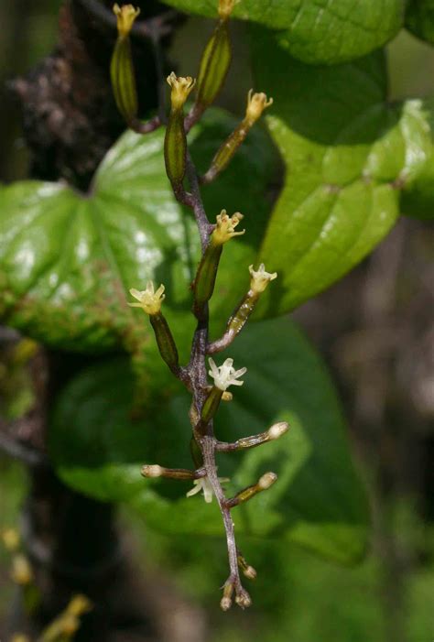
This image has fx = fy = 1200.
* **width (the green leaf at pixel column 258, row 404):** 4.5 centimetres.
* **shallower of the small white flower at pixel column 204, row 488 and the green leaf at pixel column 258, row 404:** The small white flower.
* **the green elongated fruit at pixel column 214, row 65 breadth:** 0.5 centimetres.
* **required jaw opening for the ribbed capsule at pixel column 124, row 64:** 0.4 centimetres.
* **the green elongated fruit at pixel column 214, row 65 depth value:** 19.7 centimetres.
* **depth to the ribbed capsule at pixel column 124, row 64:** 20.5 centimetres.
